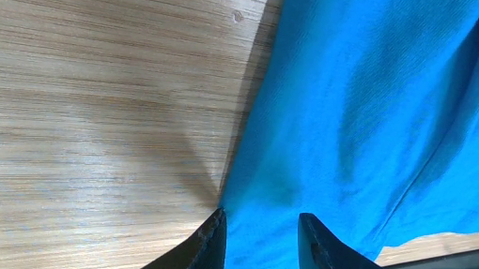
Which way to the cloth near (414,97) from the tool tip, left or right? right
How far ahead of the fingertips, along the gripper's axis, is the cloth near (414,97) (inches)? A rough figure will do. 1in
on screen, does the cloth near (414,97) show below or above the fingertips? above
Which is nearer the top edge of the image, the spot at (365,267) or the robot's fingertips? the robot's fingertips
